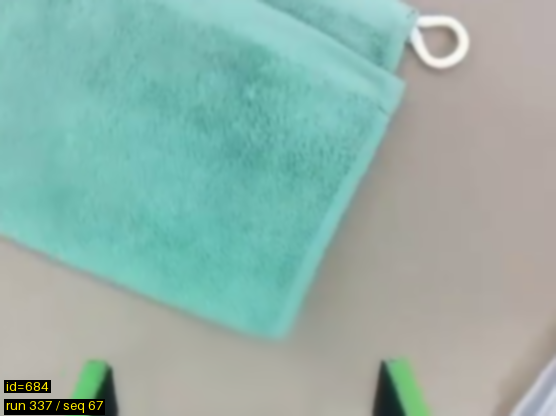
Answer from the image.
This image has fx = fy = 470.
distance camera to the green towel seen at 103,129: 8.7 in
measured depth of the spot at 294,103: 8.8 in
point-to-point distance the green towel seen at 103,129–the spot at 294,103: 3.7 in
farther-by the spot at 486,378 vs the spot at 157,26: 2.1 in
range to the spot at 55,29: 8.2 in
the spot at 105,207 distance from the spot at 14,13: 4.5 in
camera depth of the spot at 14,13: 8.0 in
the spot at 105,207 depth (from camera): 9.0 in
